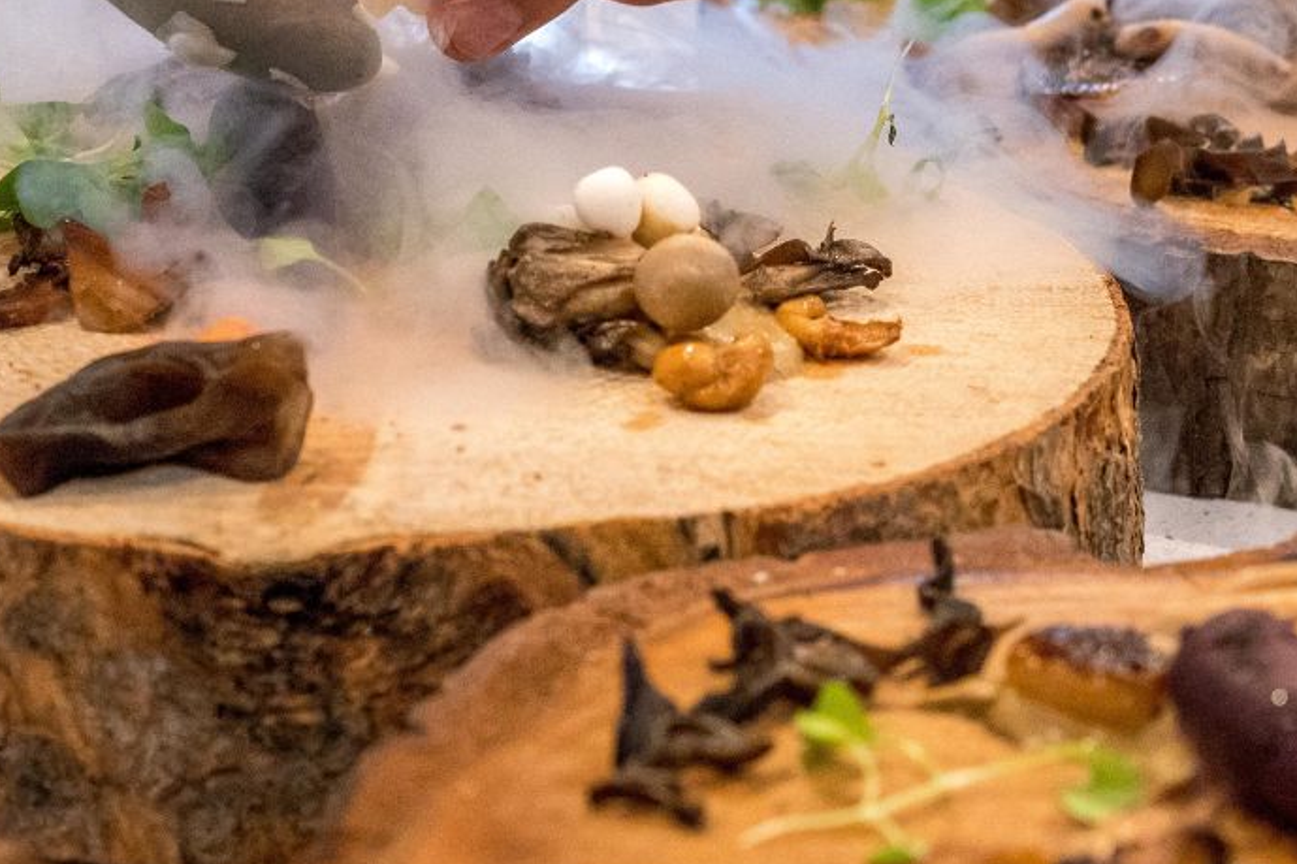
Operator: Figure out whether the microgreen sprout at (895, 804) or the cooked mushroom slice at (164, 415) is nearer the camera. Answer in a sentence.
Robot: That would be the microgreen sprout.
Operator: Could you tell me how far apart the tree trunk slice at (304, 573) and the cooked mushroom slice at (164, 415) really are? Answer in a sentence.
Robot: That's roughly 38 millimeters.
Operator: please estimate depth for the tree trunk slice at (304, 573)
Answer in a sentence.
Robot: The camera is 600 millimeters from the tree trunk slice at (304, 573).
